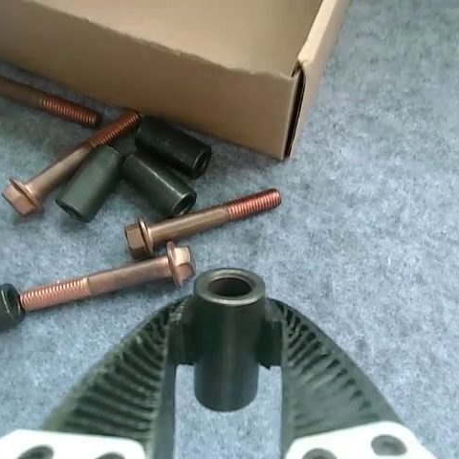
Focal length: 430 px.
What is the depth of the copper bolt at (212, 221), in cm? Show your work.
Physical span ~ 7.1 cm
Opposite edges: (127, 241), (276, 207)
Apparent span = sqrt((276 - 127)**2 + (241 - 207)**2) = 153 px
Distance from the camera = focal length * physical span / apparent span = 430 * 7.1 / 153 = 20.0 cm
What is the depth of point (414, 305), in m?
0.20
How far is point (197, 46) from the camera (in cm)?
24.8
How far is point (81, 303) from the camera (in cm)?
19.1
